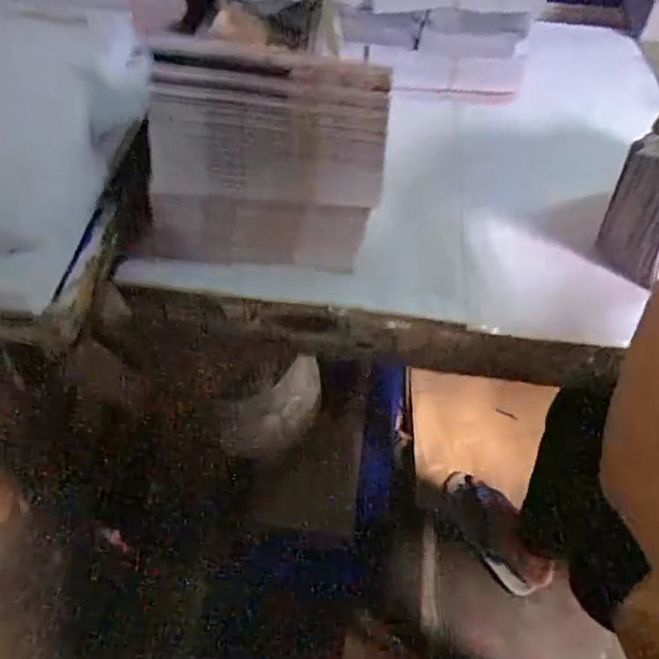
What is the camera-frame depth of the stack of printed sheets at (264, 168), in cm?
44.2
